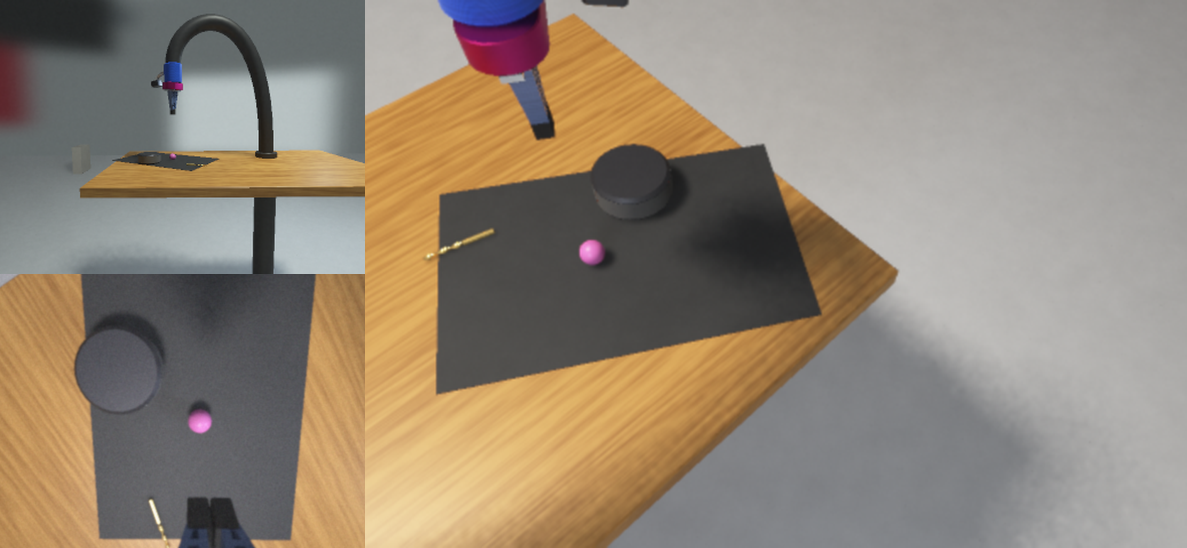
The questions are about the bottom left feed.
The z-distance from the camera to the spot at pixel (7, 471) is 30.8 centimeters.
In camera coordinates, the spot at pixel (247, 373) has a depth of 28.2 centimeters.
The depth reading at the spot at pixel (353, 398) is 28.6 centimeters.
